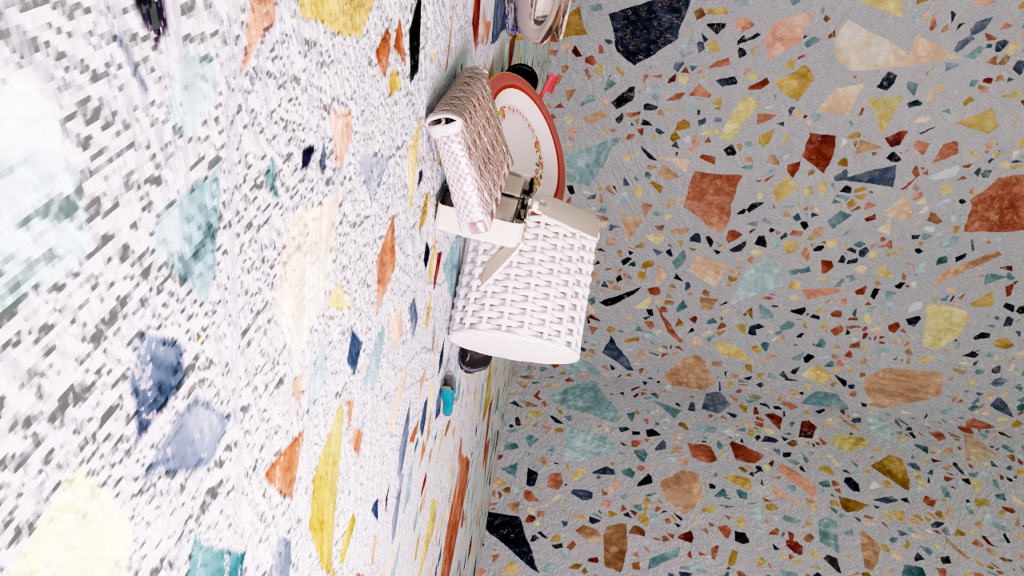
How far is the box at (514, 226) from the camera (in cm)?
84.0
